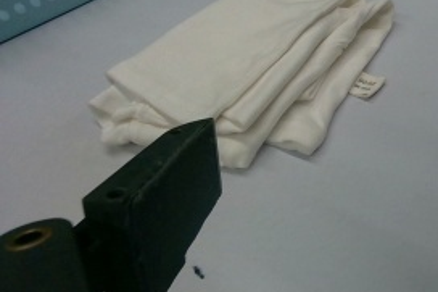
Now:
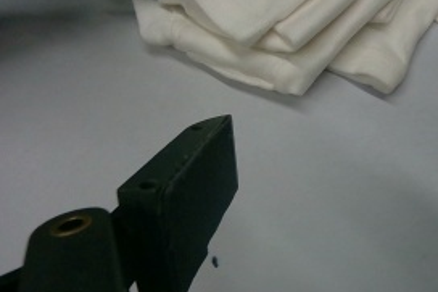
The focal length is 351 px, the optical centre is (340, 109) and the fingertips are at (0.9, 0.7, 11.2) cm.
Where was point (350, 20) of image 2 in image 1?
[282, 100]
